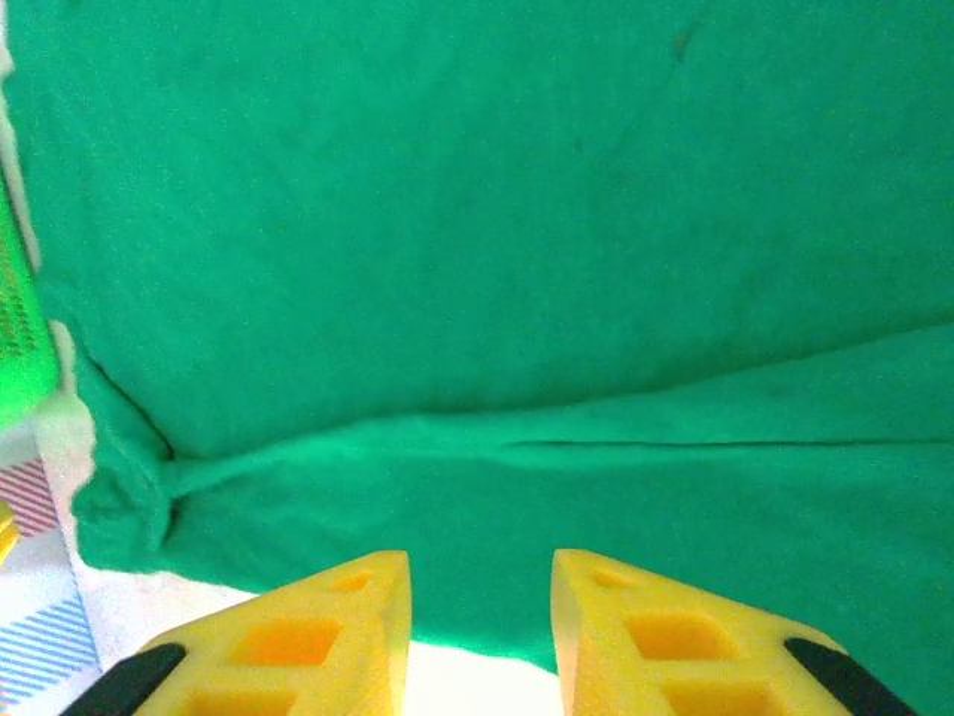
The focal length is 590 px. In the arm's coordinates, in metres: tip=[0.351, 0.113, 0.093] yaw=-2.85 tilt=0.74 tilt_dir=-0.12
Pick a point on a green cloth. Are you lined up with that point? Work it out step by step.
Green cloth: pixel (477, 224)
Spot straight below the gripper: (674, 448)
Error right in the picture ≈ -0.064 m
Error up in the picture ≈ 0.060 m
Picture right, in the arm's axes = (cos(yaw), sin(yaw)) = (cos(-2.85), sin(-2.85)) = (-0.958, -0.287)
Picture up, in the arm's axes = (-sin(yaw), cos(yaw)) = (0.287, -0.958)
Move = error right × picture right + error up × picture up = -0.064 × (-0.958, -0.287) + 0.060 × (0.287, -0.958) = (0.079, -0.039) m
Target = tip + move = (0.351, 0.113) + (0.079, -0.039) = (0.430, 0.074) m
Distance to move = √(0.079² + (-0.039)²) = 0.088 m
Lined up (within 0.02 m)? 0.088 ≥ 0.02, so no
